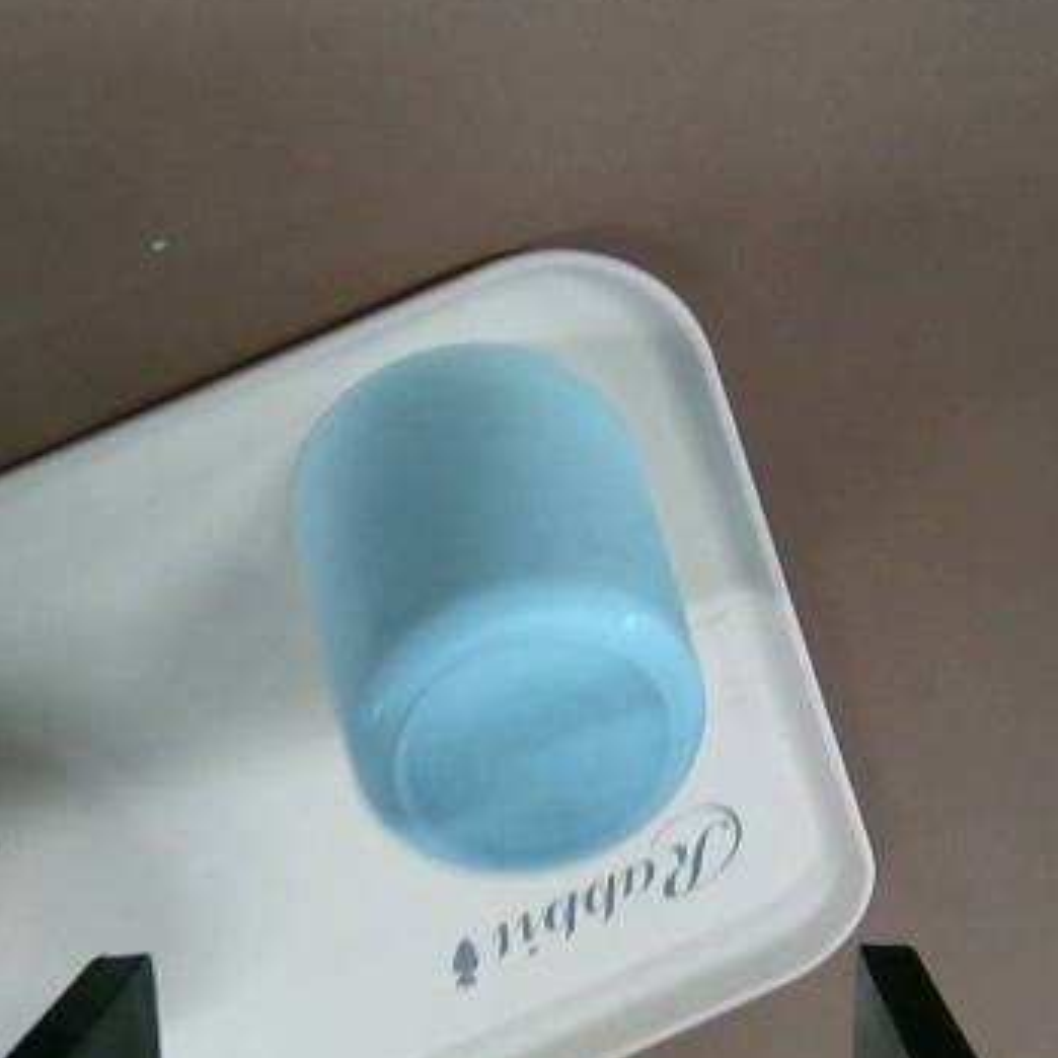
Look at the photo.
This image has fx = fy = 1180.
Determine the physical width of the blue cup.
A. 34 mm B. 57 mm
B. 57 mm
